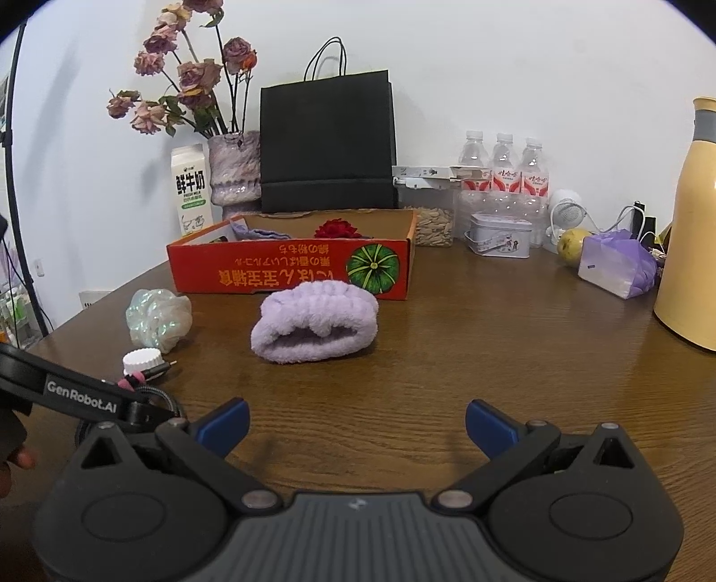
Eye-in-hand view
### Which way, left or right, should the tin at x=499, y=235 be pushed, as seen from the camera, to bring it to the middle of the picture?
left

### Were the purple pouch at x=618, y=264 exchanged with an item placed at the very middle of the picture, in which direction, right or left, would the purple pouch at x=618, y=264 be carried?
left

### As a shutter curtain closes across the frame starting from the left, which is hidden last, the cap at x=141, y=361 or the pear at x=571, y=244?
the pear

